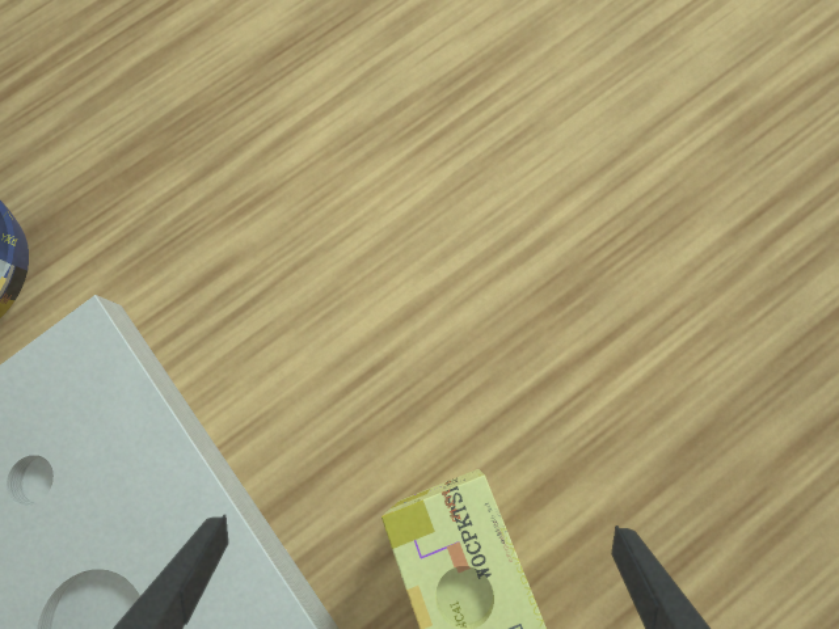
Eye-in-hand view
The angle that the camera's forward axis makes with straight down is 14 deg.
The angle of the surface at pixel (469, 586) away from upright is 90 deg.
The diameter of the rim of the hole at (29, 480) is 0.021m.
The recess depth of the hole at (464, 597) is 0.007m.
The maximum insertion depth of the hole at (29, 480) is 0.009m.
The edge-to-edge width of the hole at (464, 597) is 0.019m.
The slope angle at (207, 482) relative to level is 1 deg.
